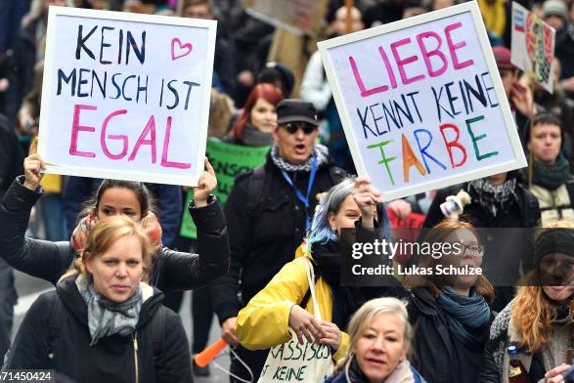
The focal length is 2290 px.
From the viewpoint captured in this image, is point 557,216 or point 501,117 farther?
point 557,216

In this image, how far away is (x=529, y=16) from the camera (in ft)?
43.8

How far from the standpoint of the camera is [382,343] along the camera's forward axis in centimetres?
803

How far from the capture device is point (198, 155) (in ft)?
32.0

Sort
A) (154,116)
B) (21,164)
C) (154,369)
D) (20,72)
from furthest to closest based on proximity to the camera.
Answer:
(20,72) > (21,164) > (154,116) > (154,369)

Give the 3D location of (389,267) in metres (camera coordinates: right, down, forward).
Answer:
(0.42, 0.31, 9.37)

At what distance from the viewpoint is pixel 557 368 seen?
29.0 ft

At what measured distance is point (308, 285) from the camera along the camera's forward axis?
933 cm

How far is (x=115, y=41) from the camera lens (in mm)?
10028

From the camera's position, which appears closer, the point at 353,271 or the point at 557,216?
the point at 353,271

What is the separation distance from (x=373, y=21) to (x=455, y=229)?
470 inches

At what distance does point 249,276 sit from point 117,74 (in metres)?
1.74

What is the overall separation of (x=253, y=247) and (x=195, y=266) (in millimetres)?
1842

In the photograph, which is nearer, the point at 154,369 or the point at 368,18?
the point at 154,369

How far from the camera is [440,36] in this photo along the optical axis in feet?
33.9

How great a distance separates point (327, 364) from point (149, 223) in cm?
98

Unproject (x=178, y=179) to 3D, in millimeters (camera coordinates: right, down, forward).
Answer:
(-462, -52, 9740)

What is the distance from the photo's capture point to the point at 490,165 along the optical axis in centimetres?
1027

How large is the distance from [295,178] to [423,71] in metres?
1.46

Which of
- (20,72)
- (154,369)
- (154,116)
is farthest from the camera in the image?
(20,72)

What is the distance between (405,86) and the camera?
10295mm

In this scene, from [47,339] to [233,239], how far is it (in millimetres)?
3177

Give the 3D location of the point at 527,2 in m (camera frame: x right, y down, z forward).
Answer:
(2.32, -1.82, 22.06)
